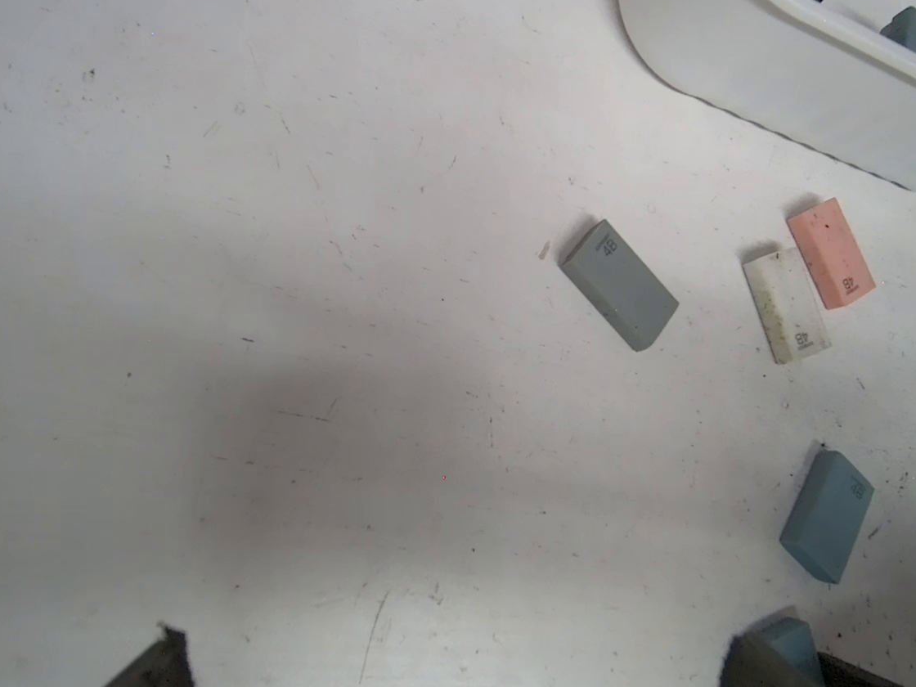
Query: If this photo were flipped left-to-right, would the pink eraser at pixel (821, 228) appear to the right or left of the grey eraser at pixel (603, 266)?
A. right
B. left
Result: B
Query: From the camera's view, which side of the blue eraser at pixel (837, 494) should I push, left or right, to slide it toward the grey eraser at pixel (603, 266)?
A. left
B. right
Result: B
